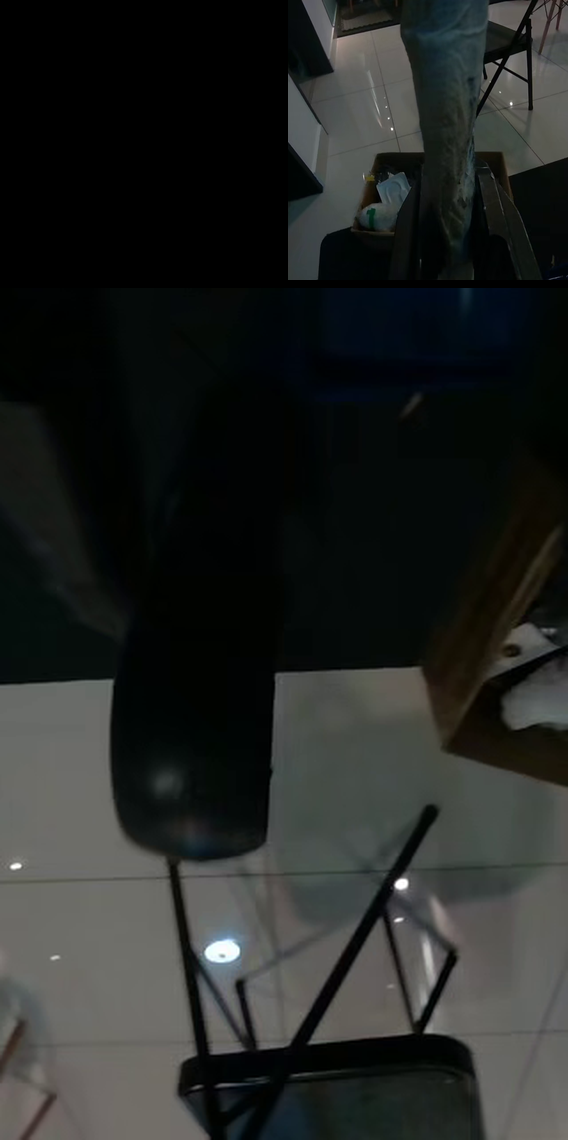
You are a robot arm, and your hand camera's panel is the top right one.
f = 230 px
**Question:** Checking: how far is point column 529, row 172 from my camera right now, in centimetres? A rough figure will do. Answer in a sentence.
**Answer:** The distance between the lens and point column 529, row 172 is 85 cm.

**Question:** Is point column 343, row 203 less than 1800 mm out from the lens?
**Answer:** Yep

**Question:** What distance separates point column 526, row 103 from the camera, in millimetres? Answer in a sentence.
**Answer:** The depth of point column 526, row 103 is 1141 mm.

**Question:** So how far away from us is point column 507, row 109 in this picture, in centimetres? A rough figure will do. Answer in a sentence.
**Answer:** Point column 507, row 109 lies at roughly 112 cm from the camera.

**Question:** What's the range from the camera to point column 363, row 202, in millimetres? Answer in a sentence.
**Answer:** Point column 363, row 202 lies at roughly 655 mm from the camera.

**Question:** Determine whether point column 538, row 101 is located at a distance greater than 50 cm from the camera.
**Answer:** Yep

